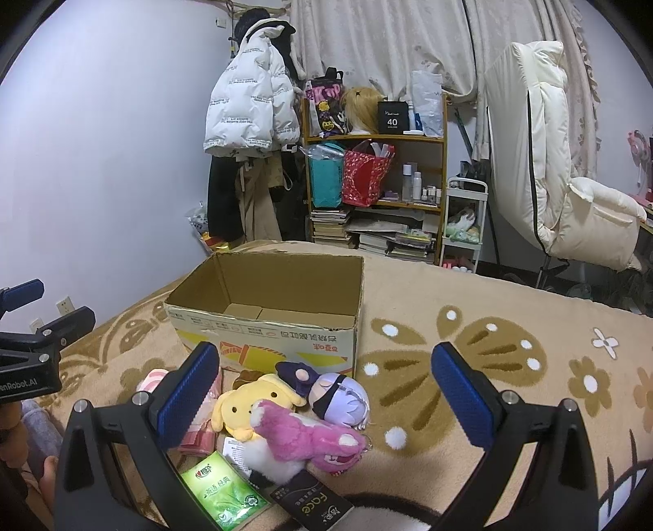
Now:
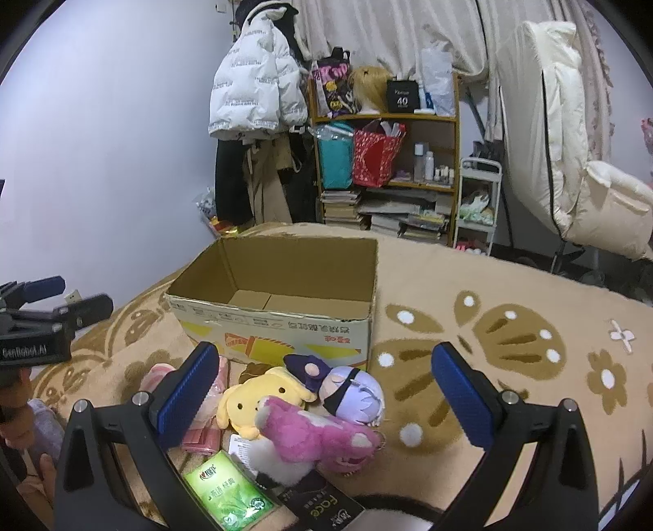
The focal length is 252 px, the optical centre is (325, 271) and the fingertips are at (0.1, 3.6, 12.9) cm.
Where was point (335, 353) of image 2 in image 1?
[323, 361]
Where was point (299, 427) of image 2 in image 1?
[291, 426]
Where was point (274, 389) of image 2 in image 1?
[267, 393]
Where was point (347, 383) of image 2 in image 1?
[334, 387]
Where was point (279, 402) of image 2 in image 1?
[272, 404]
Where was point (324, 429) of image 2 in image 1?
[314, 428]
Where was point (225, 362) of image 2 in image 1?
[220, 369]
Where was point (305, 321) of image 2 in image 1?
[296, 330]
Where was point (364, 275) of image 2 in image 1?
[351, 290]
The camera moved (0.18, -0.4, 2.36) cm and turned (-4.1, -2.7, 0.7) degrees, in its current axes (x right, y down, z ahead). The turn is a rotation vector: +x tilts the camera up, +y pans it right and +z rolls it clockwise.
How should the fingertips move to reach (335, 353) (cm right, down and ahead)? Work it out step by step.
Match in image 1: (323, 361)
Lens distortion: too large to triangulate
Depth by eye ≈ 24.2 cm
Right of the camera ≈ 1.0 cm
Down from the camera ≈ 8.2 cm
Offset = (right, down, depth) - fingertips = (1.0, 8.2, 24.2) - (0.1, 3.6, 12.9) = (0.9, 4.6, 11.3) cm
Between the fingers? no
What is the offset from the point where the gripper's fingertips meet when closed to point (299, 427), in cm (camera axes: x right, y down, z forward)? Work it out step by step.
Match in image 1: (291, 426)
Lens distortion: large, but it mostly cancels out here
Corrected for the turn = (291, 426) rotated by (4.1, 2.7, -0.7) degrees = (306, 402)
Shift in y = 402 - 427 = -25 px
Pixels from centre = 402 - 271 = 131 px
Depth = (focal length * move down - pixels from centre * move ahead) / shift = (252 * (-0.4) - 131 * 2.36) / (-25) = (-100.8 - 309.16) / (-25) = -409.96 / (-25) = 16.4 cm
Right of the camera ≈ -2.0 cm
Down from the camera ≈ 11.9 cm
Offset = (right, down, depth) - fingertips = (-2.0, 11.9, 16.4) - (0.1, 3.6, 12.9) = (-2.1, 8.3, 3.5) cm
Between the fingers? no
